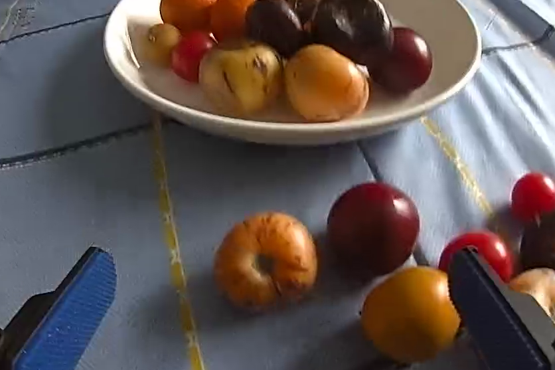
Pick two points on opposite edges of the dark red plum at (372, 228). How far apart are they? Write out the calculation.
Physical span ≈ 3.8 cm
Edges: (332, 247), (417, 208)
Span in the image = √((417 - 332)² + (247 - 208)²) = 94 px
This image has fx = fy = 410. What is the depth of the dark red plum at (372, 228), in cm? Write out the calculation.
Distance = focal length × physical span / span in the image = 410 × 3.8 / 94 = 16.6 cm
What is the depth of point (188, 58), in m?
0.228
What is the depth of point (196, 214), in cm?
19.1
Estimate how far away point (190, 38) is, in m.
0.231
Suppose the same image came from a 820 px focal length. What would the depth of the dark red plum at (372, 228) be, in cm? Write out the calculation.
Distance = focal length × physical span / span in the image = 820 × 3.8 / 94 = 33.1 cm
